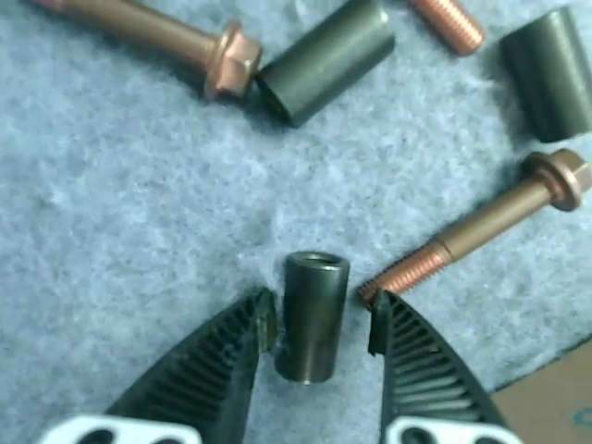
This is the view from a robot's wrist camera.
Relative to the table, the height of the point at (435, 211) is 0 centimeters.
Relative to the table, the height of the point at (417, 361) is 4 centimeters.
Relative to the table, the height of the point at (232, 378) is 3 centimeters.
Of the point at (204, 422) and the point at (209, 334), the point at (204, 422) is higher.
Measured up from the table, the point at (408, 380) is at 4 centimeters.
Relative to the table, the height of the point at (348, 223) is 0 centimeters.
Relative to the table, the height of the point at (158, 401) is 4 centimeters.
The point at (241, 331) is 2 centimeters above the table.
